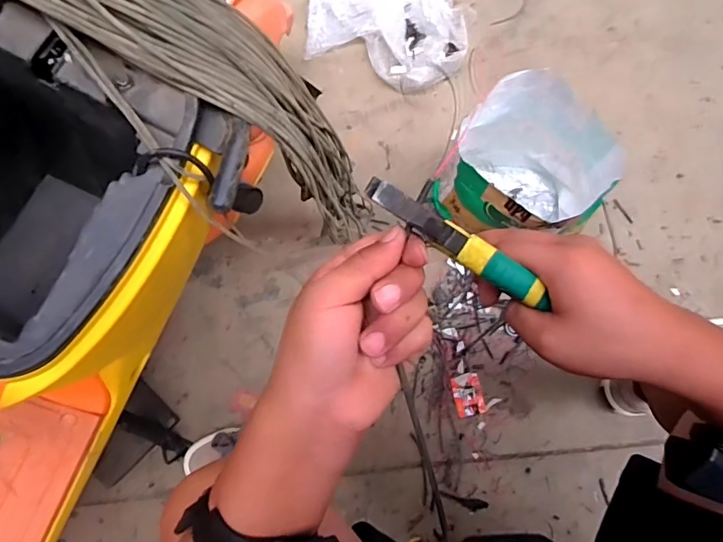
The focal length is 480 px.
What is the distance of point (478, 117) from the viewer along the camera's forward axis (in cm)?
75.4

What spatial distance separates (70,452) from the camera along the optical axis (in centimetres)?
65.4

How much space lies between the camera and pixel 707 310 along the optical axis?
0.825 meters

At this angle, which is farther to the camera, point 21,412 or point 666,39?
point 666,39

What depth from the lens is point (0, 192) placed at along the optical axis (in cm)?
58.1

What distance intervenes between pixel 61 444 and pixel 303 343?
1.830ft

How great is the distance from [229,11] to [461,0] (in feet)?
2.655

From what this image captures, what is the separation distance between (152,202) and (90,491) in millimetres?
694

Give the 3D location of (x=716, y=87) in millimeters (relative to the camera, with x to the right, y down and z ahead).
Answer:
(714, -368, 926)

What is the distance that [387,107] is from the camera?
100.4 cm

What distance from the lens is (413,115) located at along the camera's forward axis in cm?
99.1

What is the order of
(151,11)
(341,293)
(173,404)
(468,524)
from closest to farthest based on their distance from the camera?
1. (341,293)
2. (151,11)
3. (468,524)
4. (173,404)

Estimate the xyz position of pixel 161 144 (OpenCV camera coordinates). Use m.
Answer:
(-0.158, -0.101, 0.393)

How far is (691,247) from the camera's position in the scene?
2.808 ft

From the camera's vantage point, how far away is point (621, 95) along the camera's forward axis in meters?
0.947

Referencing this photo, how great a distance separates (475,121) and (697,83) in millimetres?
550

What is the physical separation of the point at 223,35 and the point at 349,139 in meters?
0.640

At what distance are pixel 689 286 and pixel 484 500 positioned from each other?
52.9 centimetres

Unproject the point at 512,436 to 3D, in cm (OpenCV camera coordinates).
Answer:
(26.3, 28.7, 82.2)

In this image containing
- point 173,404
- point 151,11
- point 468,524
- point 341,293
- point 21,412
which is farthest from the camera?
point 173,404

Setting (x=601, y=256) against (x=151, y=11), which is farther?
(x=151, y=11)

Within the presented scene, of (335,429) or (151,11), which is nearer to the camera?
(335,429)

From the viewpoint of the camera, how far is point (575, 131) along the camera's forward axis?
0.731m
